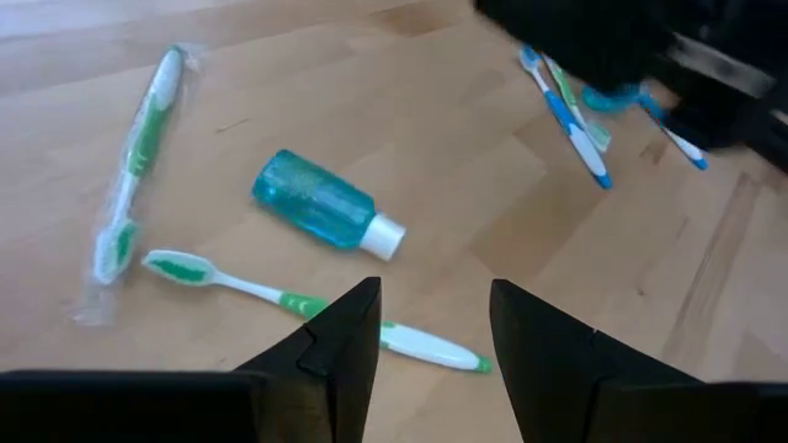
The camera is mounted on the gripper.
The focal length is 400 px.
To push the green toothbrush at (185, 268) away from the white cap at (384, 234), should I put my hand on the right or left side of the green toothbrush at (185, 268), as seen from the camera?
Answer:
right
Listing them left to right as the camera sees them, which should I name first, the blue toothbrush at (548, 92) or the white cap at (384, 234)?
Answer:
the white cap
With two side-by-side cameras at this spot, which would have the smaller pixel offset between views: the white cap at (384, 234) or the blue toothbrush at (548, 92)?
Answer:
the blue toothbrush
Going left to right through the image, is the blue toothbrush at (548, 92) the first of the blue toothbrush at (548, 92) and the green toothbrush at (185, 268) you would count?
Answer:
no
